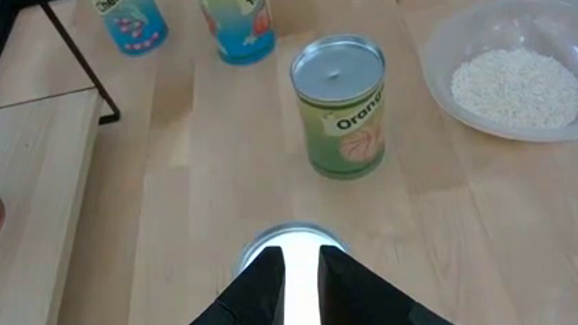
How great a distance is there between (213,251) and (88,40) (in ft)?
1.25

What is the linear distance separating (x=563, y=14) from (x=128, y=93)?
0.43 metres

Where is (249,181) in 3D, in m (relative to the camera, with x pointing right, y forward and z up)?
(-0.037, 0.399, -0.018)

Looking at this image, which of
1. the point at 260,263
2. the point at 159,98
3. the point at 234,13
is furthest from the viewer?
the point at 159,98

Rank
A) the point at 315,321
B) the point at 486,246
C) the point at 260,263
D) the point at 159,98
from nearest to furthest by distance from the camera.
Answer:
1. the point at 260,263
2. the point at 315,321
3. the point at 486,246
4. the point at 159,98

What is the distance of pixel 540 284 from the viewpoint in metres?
0.31

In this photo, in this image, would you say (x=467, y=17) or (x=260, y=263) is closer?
(x=260, y=263)

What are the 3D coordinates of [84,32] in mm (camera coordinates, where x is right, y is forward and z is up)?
(-278, 592, 177)

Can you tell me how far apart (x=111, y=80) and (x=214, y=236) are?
0.870 feet

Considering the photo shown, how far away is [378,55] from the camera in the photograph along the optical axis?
327 mm

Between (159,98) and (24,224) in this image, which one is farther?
(159,98)

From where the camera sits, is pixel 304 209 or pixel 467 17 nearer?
pixel 304 209

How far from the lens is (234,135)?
1.428 feet

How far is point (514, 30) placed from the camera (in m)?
0.42

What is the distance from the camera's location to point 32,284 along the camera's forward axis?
0.32 meters

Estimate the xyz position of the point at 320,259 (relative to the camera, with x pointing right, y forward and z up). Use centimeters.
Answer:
(0.7, 9.9, -2.2)

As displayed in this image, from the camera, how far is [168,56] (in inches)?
20.72

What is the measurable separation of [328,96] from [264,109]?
0.482 ft

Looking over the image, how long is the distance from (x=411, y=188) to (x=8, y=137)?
0.38 m

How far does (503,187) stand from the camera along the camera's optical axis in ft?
1.17

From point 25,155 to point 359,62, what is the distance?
12.43 inches

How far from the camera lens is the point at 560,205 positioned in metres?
0.34

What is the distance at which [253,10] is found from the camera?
1.475 ft
